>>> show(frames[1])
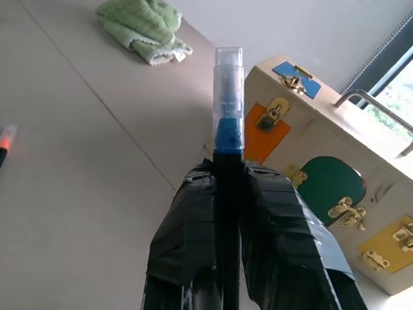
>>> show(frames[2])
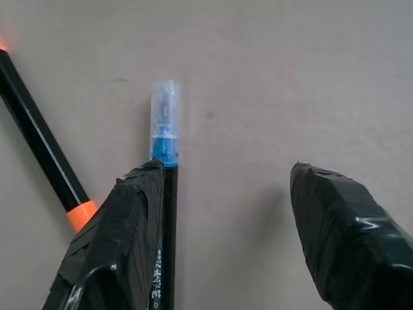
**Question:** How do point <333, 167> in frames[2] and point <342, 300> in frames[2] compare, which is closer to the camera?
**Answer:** point <342, 300> in frames[2]

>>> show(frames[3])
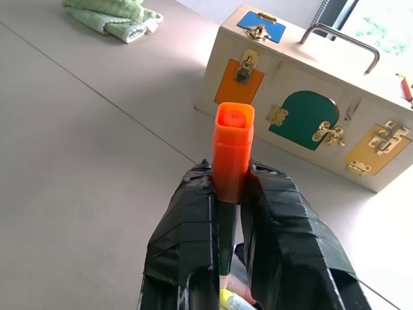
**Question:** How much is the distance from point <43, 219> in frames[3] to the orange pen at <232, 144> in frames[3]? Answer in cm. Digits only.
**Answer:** 25

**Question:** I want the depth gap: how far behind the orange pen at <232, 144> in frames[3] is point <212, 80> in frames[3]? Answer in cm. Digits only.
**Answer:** 30

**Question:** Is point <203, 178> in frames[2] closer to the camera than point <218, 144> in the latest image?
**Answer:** no

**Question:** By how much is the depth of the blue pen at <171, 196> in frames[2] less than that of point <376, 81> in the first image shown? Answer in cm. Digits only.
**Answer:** 60

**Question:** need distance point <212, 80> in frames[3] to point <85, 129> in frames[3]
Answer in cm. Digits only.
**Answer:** 17

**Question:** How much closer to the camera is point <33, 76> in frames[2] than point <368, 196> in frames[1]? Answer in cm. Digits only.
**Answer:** 19

